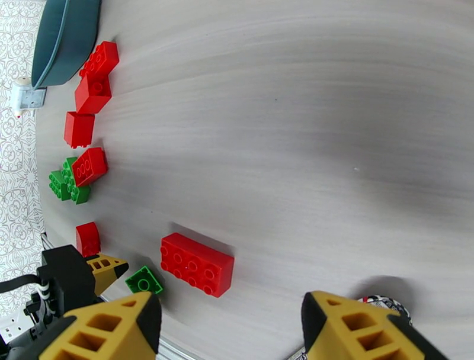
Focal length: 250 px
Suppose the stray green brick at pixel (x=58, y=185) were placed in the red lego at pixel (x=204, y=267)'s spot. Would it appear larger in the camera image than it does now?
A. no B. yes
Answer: B
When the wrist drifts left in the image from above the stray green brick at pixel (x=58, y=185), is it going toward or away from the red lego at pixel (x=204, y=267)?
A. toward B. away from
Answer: B
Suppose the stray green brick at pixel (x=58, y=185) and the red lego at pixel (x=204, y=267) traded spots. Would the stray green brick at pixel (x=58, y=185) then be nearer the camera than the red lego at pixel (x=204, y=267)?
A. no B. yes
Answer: B
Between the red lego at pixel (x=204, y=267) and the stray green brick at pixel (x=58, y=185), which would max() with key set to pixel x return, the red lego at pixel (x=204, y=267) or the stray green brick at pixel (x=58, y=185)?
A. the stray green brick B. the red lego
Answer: B
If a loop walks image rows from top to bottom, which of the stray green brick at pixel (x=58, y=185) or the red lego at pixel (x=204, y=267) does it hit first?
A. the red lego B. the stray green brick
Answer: B
